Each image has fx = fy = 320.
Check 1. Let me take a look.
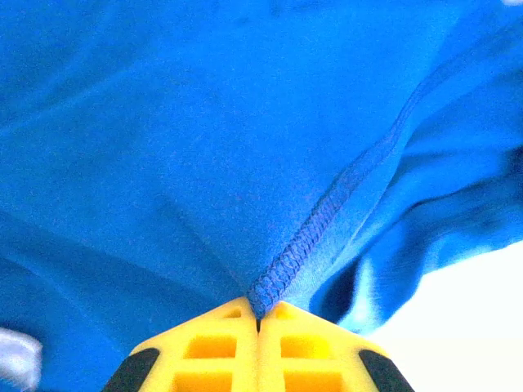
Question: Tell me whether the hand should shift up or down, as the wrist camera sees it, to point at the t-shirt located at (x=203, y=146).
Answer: up

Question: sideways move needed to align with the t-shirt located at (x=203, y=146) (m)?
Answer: 0.023 m left

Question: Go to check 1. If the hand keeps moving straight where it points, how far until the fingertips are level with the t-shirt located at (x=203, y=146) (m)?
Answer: 0.060 m

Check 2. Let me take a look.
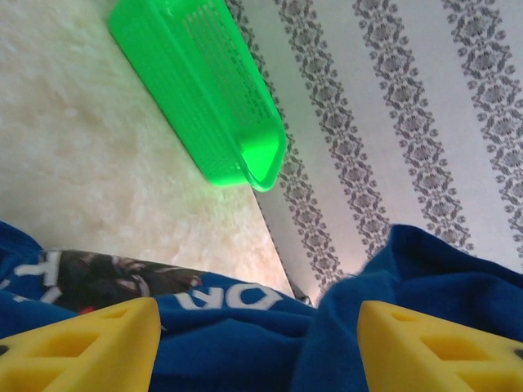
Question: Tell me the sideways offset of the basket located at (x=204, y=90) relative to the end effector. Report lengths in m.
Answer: 0.073 m left

